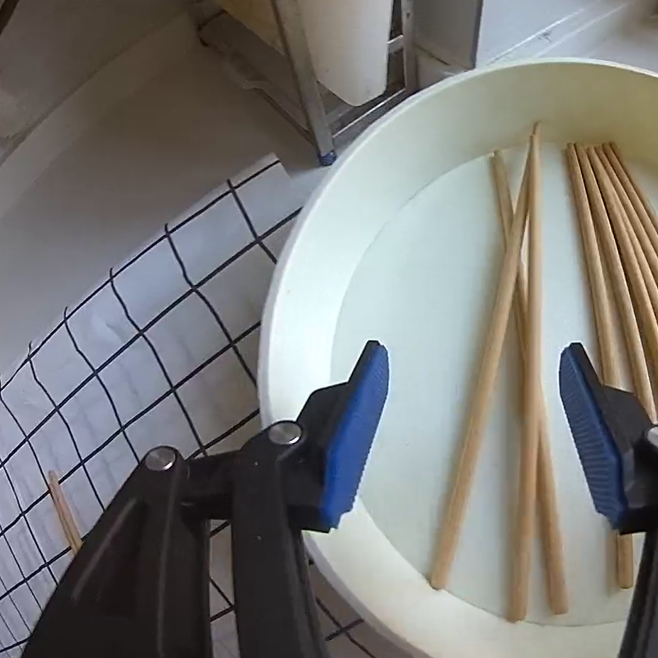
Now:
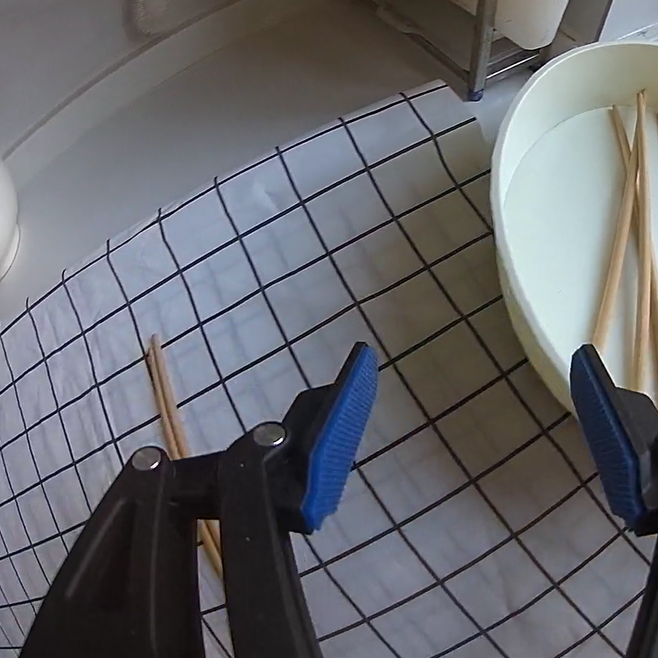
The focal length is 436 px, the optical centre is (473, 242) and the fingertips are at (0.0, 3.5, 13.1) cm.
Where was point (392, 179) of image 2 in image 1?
[225, 296]
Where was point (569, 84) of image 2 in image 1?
[420, 139]
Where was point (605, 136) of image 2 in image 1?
[483, 198]
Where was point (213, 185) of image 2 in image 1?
[63, 319]
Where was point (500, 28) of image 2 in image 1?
[322, 79]
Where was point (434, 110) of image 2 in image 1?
[259, 201]
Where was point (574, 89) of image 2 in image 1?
[430, 144]
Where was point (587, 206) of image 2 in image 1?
[451, 303]
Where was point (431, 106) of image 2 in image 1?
[257, 195]
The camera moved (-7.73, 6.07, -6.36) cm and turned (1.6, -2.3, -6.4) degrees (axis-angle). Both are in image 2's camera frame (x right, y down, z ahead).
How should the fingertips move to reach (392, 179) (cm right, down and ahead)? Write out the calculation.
Match in image 1: (225, 296)
Lens distortion: too large to triangulate
Estimated depth ≈ 27.7 cm
Right of the camera = (x - centre x) × depth / focal length = (392 - 473) × 27.7 / 436 = -5.1 cm
Down from the camera = (y - centre y) × depth / focal length = (179 - 242) × 27.7 / 436 = -4.0 cm
Offset = (right, down, depth) - fingertips = (-5.1, -4.0, 27.7) - (0.0, 3.5, 13.1) = (-5.1, -7.5, 14.6) cm
Would the fingertips close on that exact spot? no
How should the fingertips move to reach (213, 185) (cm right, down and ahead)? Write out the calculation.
Match in image 1: (63, 319)
Lens distortion: too large to triangulate
Estimated depth ≈ 24.3 cm
Right of the camera ≈ -16.8 cm
Down from the camera ≈ -3.7 cm
Offset = (right, down, depth) - fingertips = (-16.8, -3.7, 24.3) - (0.0, 3.5, 13.1) = (-16.8, -7.2, 11.2) cm
Would the fingertips close on that exact spot? no
